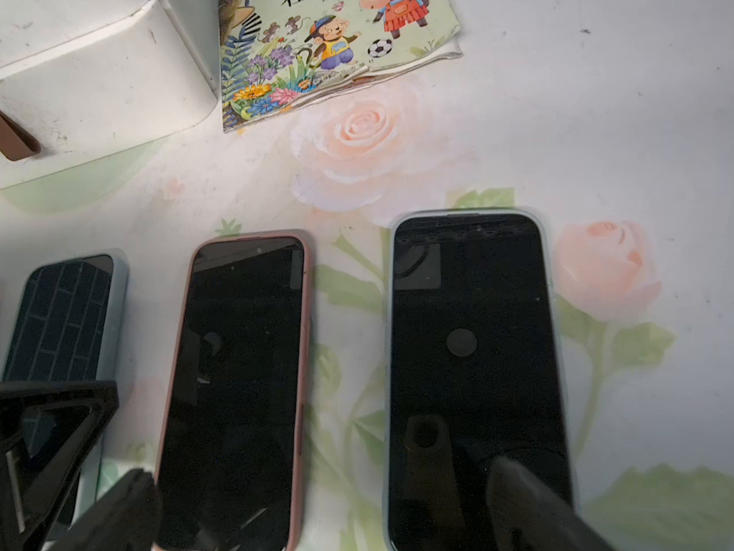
Checking alignment with the pink-cased phone: does the arm go left or right? Answer: Left.
How far ahead of the fingertips, in the direction they point, is the pink-cased phone? In millimetres, please. No need to be exact. Answer: Roughly 85 millimetres.
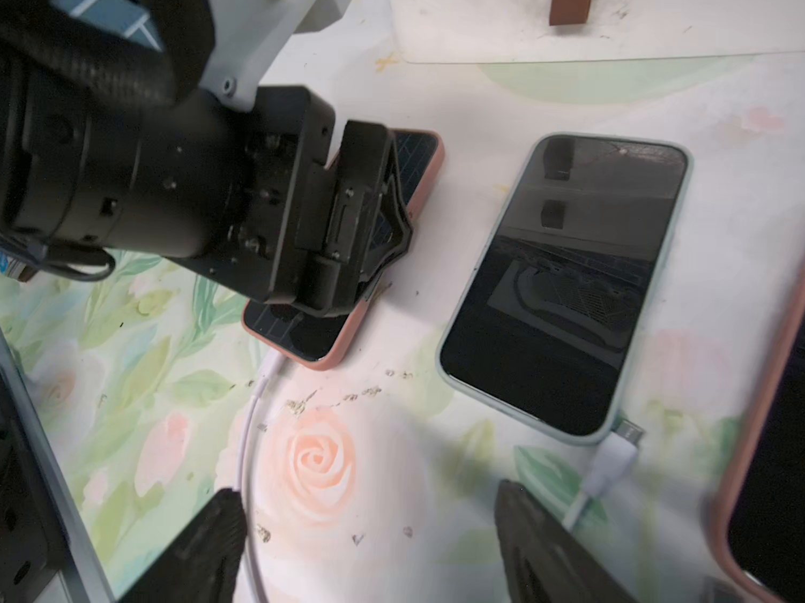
Checking alignment with the stiff plug located at column 274, row 369: does the arm go left or right? Answer: Left.
How far ahead of the fingertips, in the direction they point, is the stiff plug located at column 274, row 369? In millimetres, please. No need to be exact. Answer: Roughly 107 millimetres.
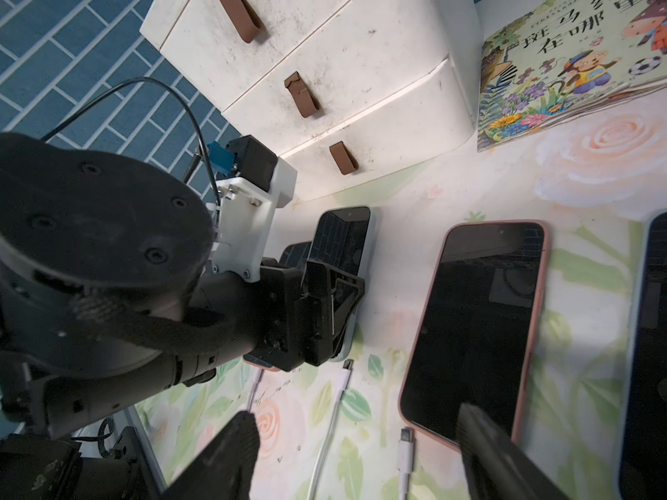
Checking alignment with the pink-cased phone located at column 479, row 328: does the arm go left or right? Answer: Right.
How far ahead of the fingertips, in the direction they point, is the pink-cased phone located at column 479, row 328? In millimetres, please. No need to be exact. Answer: Roughly 90 millimetres.
